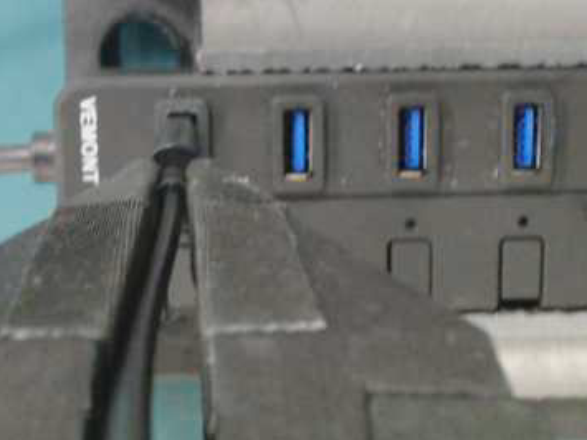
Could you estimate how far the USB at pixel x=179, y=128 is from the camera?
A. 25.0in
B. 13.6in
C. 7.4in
C

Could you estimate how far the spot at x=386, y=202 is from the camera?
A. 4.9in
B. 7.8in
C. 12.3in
B

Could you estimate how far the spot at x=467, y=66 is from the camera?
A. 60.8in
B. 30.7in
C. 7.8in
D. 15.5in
C

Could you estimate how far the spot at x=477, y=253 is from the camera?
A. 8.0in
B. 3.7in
A

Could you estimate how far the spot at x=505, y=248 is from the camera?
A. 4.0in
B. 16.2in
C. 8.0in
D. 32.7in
C

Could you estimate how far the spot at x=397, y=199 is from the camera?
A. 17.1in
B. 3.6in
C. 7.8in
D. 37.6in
C

